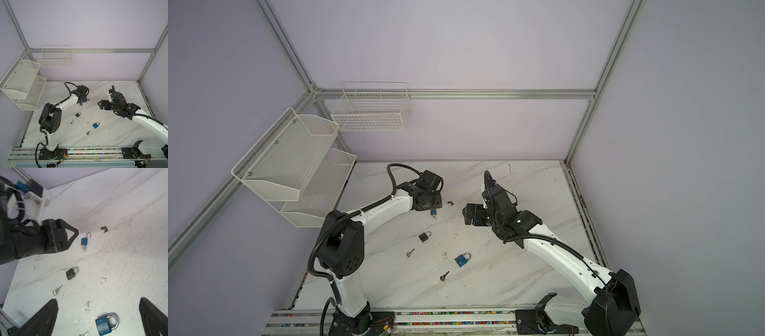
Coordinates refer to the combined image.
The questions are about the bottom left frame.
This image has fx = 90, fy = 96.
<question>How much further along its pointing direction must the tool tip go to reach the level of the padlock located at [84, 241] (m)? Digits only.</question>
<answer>0.277</answer>
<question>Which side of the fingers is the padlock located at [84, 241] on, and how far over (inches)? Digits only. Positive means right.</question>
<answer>-1.8</answer>
